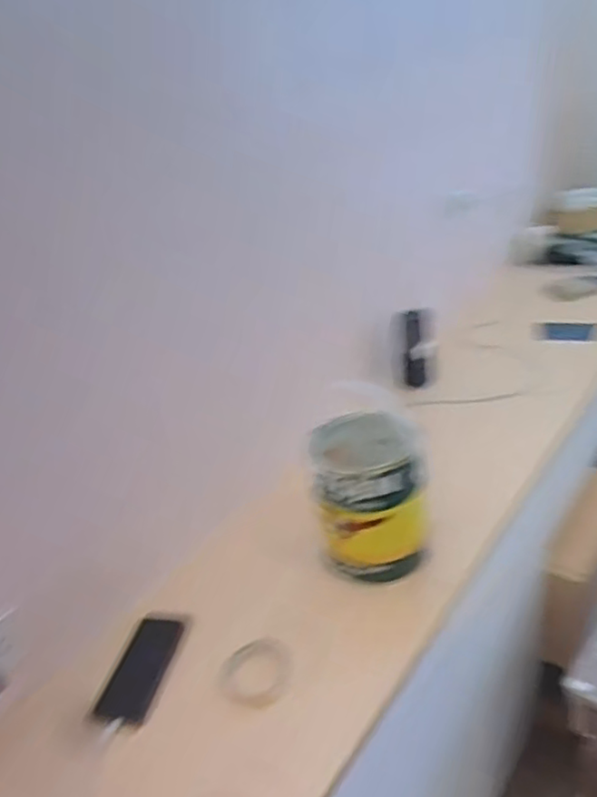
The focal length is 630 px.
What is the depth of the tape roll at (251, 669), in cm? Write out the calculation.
Edge pixels: (220, 673), (290, 673)
Actual size across the line of sight ≈ 9.3 cm
Apparent size = 290 - 220 = 70 px
Depth = focal length × actual size / apparent size = 630 × 9.3 / 70 = 83.7 cm
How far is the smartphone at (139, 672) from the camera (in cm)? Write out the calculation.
Edge pixels: (164, 616), (111, 723)
Actual size across the line of sight ≈ 16.4 cm
Apparent size = √((164 - 111)² + (723 - 616)²) = 119 px
Depth = focal length × actual size / apparent size = 630 × 16.4 / 119 = 86.8 cm
